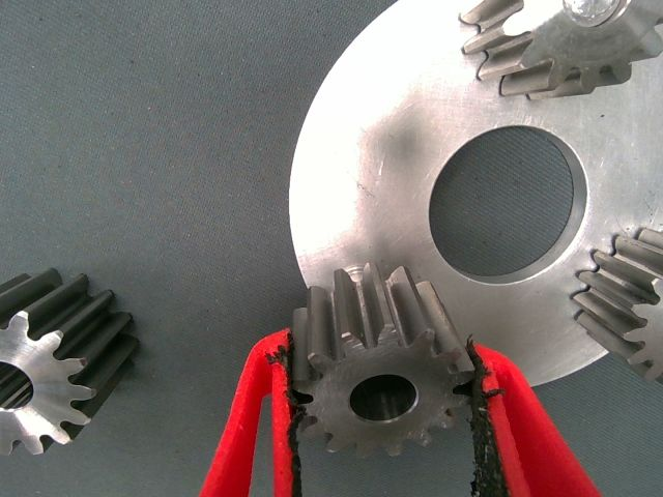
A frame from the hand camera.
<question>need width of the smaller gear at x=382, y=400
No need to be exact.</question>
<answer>Roughly 38 millimetres</answer>
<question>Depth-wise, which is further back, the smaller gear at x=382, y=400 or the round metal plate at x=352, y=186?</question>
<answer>The round metal plate</answer>
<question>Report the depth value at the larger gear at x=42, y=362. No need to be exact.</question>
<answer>Roughly 113 millimetres</answer>
